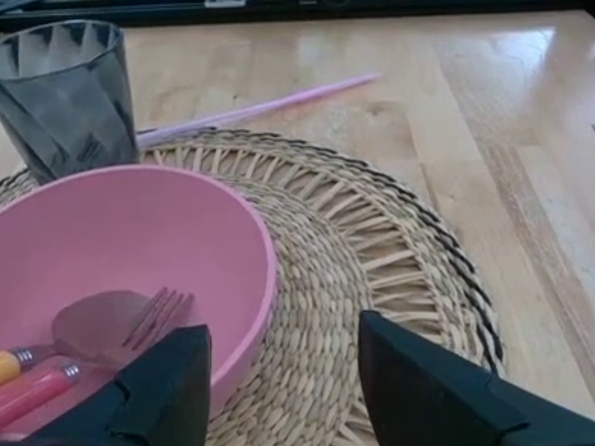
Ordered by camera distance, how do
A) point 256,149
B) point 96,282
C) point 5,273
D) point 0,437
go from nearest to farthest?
point 0,437
point 5,273
point 96,282
point 256,149

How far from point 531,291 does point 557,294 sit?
0.044 feet

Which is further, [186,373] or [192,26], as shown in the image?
[192,26]

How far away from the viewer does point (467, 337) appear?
0.261 meters

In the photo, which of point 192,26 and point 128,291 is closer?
point 128,291

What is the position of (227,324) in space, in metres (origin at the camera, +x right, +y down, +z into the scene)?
(-0.034, 0.049, 0.234)

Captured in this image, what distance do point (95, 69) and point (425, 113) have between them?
28.1 centimetres

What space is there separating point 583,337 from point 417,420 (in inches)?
9.03

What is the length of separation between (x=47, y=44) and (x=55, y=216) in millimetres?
129

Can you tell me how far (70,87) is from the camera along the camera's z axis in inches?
10.10

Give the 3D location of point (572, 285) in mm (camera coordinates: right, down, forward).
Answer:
(153, 36, 296)

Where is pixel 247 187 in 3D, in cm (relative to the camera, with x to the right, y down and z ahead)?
(-3.7, -2.5, 35.4)

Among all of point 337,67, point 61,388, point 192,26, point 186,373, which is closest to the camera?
point 186,373

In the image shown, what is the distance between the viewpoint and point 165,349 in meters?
0.085

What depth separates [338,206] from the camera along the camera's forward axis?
33.8 centimetres

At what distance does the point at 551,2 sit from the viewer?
60.5 cm

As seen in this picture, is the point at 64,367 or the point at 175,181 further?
the point at 175,181

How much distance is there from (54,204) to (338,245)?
0.166 m

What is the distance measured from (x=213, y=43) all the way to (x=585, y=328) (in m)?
0.451

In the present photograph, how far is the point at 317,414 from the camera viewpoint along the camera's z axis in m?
0.226

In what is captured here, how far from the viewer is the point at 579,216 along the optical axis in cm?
34.0

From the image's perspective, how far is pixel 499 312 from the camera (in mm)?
279

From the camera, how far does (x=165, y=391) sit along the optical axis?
0.068 m
